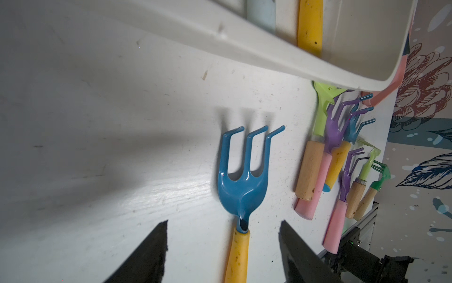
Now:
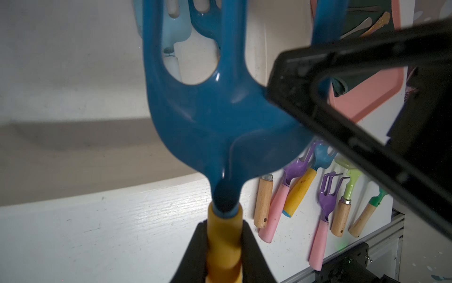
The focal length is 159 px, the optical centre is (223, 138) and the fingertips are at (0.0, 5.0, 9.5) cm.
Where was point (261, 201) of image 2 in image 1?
[311, 168]
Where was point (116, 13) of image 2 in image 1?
out of view
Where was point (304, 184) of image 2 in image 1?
[340, 155]
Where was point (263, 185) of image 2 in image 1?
[314, 148]
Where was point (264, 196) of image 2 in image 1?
[315, 161]
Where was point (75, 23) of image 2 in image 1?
out of view
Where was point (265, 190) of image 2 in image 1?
[316, 155]
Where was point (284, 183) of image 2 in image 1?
[327, 152]
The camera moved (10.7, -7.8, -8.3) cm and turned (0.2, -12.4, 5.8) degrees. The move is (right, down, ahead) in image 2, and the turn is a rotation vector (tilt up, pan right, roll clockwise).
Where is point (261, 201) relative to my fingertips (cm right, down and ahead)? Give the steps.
In image 1: (311, 168)
Lens distortion: small
Corrected for the turn = (311, 168) rotated by (-0.2, 12.4, -5.8) degrees = (366, 161)
Shift in x = 366 - 261 = 105 px
Pixels from centre = 366 - 223 = 143 px
Depth = (focal length * move right - pixels from centre * move ahead) / shift = (159 * 10.7 - 143 * (-8.3)) / 105 = (1701.3 - (-1186.9)) / 105 = 2888.2 / 105 = 27.5 cm
Right of the camera ~ 6.7 cm
Down from the camera ~ 10.3 cm
Offset = (right, down, depth) - fingertips = (6.7, 10.3, 27.5) - (0.0, 5.0, 9.5) = (6.7, 5.3, 18.0) cm
Is that point where the fingertips would close? no
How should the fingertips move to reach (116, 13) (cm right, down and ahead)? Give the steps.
In image 1: out of view, so can't triangulate
Depth by eye ~ 18.3 cm
Right of the camera ~ -12.3 cm
Down from the camera ~ -13.5 cm
Offset = (right, down, depth) - fingertips = (-12.3, -13.5, 18.3) - (0.0, 5.0, 9.5) = (-12.3, -18.5, 8.8) cm
Is that point where the fingertips would close? no
